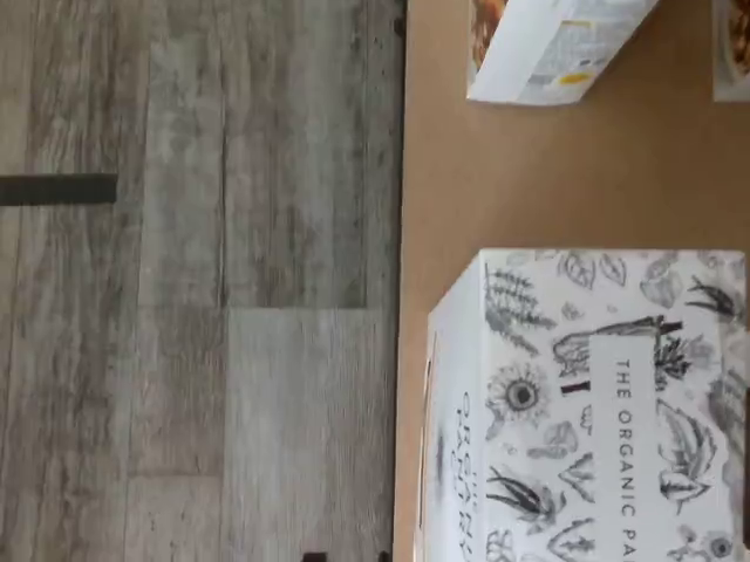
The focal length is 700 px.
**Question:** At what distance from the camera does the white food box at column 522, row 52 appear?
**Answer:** 30.2 cm

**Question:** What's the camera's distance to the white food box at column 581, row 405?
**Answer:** 16.2 cm

